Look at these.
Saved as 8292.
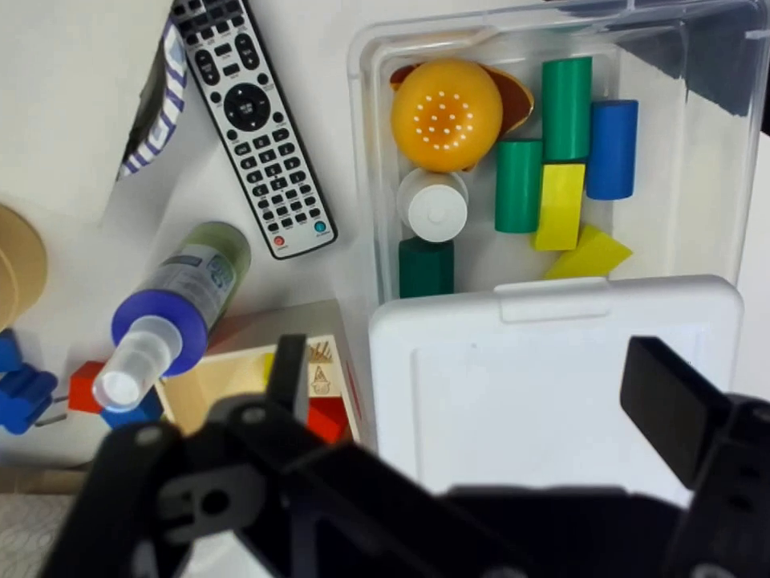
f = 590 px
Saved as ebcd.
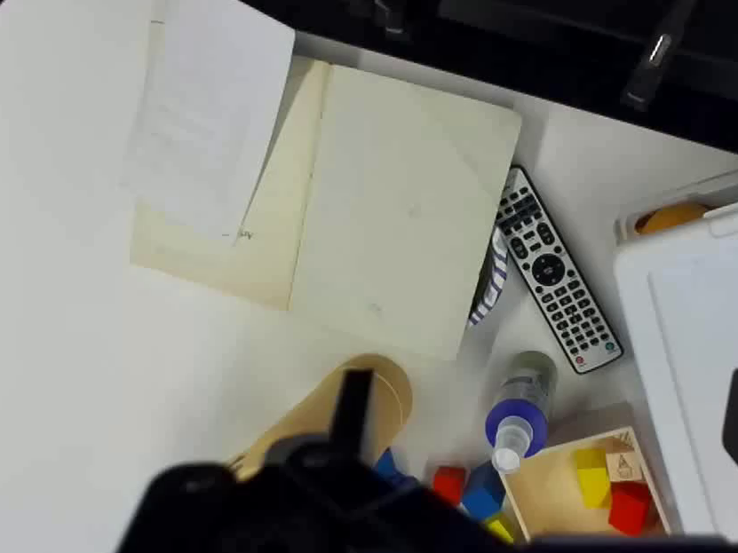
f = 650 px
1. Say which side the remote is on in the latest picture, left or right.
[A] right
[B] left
[A]
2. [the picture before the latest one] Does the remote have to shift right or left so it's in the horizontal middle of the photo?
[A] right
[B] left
[A]
